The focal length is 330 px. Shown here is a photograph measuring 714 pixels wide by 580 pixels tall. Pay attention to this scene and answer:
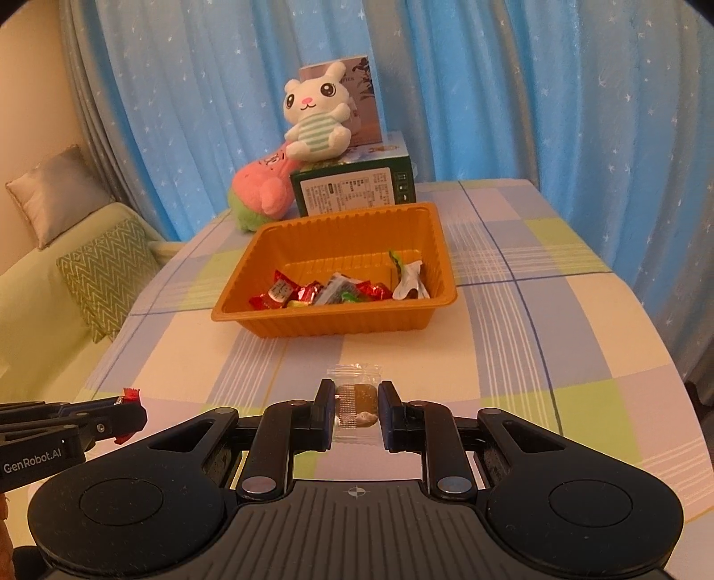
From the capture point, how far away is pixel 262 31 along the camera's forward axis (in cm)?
67.1

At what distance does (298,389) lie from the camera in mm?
342

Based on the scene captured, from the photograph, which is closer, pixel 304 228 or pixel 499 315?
pixel 499 315

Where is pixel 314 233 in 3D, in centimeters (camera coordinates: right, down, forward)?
(-6.4, -11.4, 49.8)

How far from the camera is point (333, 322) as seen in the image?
1.207 feet

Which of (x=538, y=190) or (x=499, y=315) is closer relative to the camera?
(x=499, y=315)

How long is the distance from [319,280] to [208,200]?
988mm

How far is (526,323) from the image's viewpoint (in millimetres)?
349

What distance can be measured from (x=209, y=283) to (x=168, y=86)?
3.066 feet

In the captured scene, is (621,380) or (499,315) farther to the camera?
(499,315)

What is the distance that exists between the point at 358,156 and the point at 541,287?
364 mm

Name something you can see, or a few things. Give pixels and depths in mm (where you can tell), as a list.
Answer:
- orange tray (338,322): 368 mm
- zigzag cushion (108,276): 1015 mm
- clear-wrapped brown candy (357,399)

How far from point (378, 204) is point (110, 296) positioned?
1093 millimetres

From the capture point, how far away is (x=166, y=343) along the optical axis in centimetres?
44.1

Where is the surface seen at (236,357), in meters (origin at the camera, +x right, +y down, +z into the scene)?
(-0.149, 0.061, 0.395)

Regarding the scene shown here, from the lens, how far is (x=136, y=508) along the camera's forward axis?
0.04m

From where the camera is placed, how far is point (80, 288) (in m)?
0.94

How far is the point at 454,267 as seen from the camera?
45.3 cm
